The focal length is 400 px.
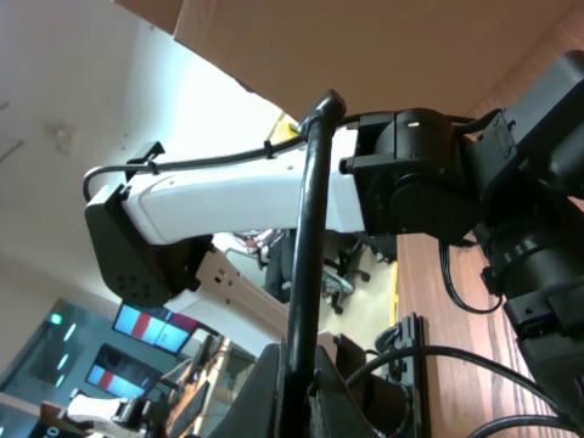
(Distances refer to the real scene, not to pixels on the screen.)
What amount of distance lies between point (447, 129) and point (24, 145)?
366.3 cm

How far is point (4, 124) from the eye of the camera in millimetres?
3049

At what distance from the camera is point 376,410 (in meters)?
0.467

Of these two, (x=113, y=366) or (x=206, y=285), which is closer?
(x=206, y=285)

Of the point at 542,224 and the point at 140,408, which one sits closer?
the point at 542,224

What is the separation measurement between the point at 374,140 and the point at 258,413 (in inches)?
8.81

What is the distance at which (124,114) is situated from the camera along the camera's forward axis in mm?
2860

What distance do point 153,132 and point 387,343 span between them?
2.719 metres

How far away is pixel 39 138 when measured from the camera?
3.071 metres

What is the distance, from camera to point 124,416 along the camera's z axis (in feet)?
3.653

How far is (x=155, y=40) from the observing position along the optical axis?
2535mm

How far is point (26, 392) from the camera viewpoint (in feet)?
11.997

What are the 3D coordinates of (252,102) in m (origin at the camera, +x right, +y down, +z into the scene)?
(-0.270, -0.798, 2.710)

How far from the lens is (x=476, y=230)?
0.839 ft

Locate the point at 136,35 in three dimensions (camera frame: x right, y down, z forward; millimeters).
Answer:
(-996, -1178, 2530)

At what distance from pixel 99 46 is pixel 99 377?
6.800 ft

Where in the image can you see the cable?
[234,161]
